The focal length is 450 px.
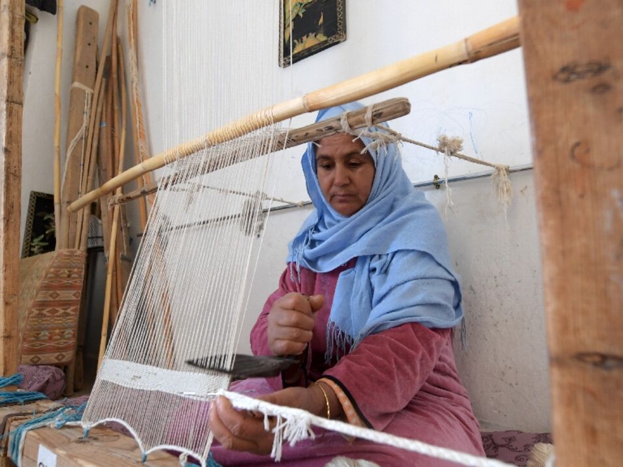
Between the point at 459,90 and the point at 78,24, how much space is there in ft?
9.96

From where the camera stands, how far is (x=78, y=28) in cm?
342

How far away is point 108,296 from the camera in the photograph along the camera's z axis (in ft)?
8.42

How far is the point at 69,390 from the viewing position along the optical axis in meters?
2.66

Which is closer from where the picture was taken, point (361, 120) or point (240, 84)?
point (361, 120)

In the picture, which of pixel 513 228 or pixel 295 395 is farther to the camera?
pixel 513 228

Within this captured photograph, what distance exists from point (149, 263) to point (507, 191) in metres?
1.12

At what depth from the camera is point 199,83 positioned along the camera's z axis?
2.30 m

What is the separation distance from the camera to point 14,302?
4.95ft

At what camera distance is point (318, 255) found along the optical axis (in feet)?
4.28

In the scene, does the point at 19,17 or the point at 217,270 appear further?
the point at 19,17

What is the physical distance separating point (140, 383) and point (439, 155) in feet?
4.18

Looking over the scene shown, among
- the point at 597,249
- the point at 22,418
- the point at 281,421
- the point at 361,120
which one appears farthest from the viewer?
the point at 22,418

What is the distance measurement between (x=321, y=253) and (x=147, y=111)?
101 inches

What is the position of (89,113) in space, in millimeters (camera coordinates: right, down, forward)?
(-1559, -845, 3281)

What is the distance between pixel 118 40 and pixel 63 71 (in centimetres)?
46

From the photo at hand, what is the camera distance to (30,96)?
3272 mm

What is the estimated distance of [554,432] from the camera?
1.07ft

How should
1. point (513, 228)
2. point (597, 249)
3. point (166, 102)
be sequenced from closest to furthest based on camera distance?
point (597, 249) → point (513, 228) → point (166, 102)

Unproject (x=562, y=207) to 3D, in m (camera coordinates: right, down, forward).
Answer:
(0.20, -0.02, 0.34)

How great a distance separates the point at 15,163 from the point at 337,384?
4.42 feet

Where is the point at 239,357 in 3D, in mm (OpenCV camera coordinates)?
(-124, 216, 788)

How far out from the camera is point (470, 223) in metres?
1.59
